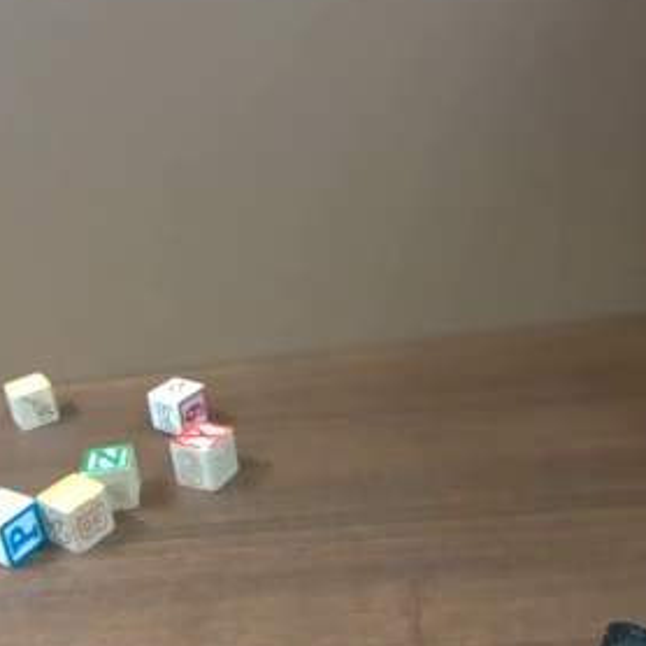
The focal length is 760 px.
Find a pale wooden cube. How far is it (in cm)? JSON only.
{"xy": [75, 500], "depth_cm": 42.6}
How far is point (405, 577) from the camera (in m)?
0.37
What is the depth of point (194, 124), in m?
0.56
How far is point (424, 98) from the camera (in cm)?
54.8
